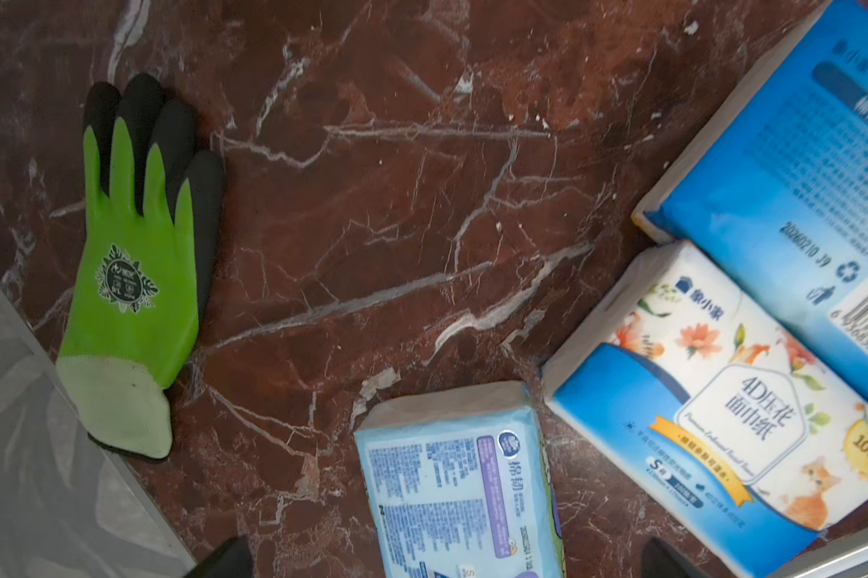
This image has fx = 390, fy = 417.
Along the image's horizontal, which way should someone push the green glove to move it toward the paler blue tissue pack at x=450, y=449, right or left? right
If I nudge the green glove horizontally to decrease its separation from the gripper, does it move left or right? right
